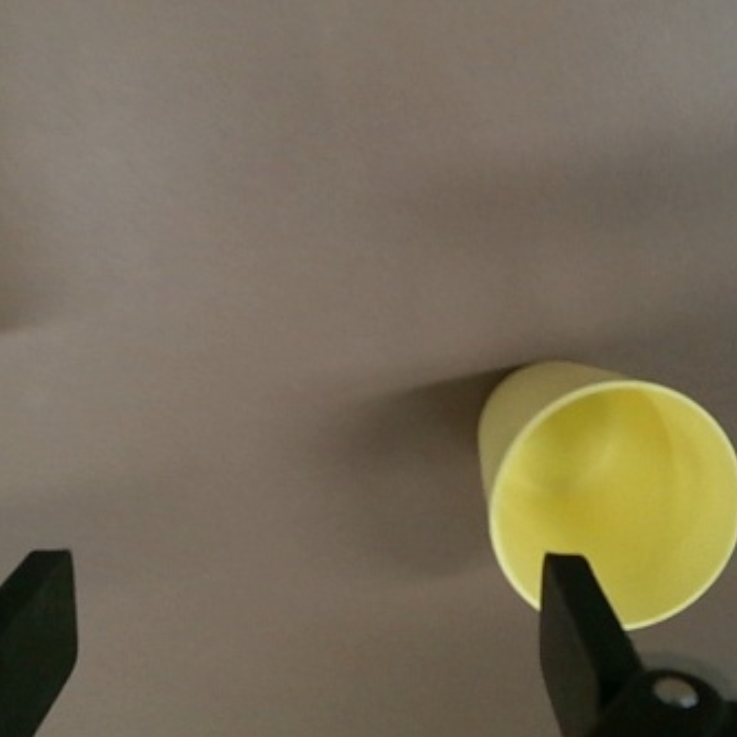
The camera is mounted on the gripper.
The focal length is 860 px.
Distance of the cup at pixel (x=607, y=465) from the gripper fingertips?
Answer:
Approximately 19cm
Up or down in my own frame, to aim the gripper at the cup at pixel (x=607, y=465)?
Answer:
Down
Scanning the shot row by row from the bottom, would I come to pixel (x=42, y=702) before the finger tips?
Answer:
Yes
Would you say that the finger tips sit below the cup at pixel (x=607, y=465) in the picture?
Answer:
Yes
